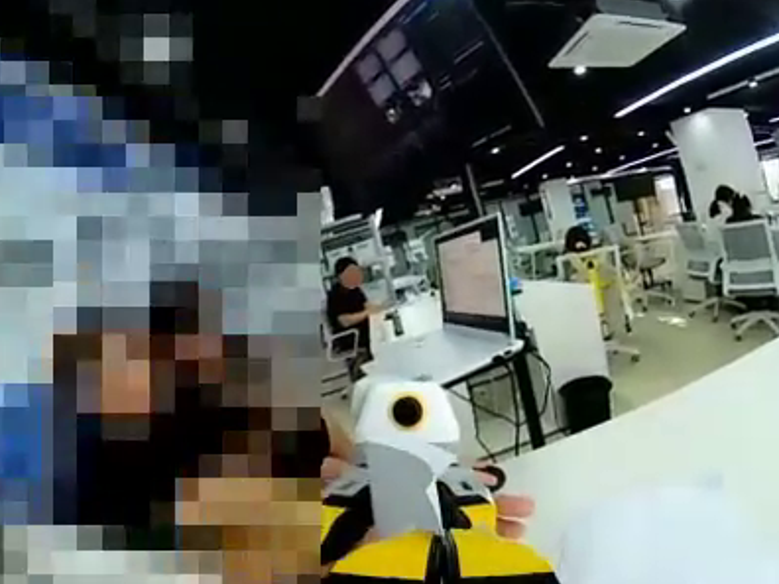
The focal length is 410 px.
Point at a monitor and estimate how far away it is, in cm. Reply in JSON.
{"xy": [471, 250], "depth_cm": 84.8}
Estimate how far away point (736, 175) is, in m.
4.285
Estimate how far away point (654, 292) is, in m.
4.283
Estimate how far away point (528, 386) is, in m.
0.942
